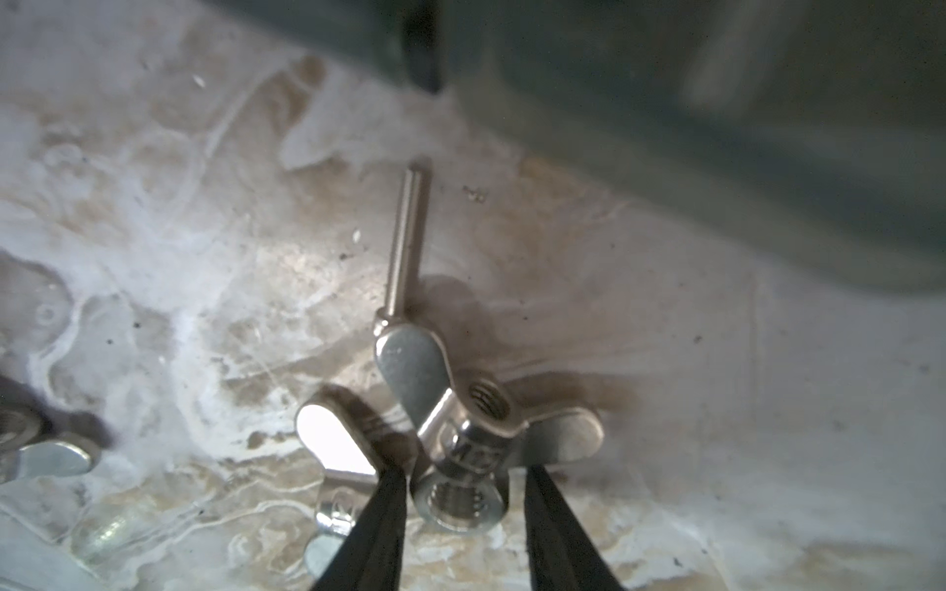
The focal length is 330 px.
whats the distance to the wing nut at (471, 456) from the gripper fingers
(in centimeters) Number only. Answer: 2.8
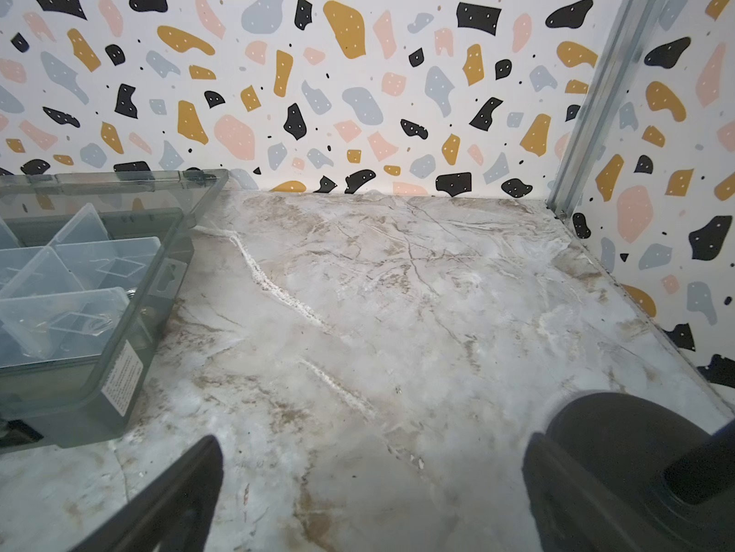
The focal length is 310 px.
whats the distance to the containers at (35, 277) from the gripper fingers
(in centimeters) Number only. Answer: 27.4
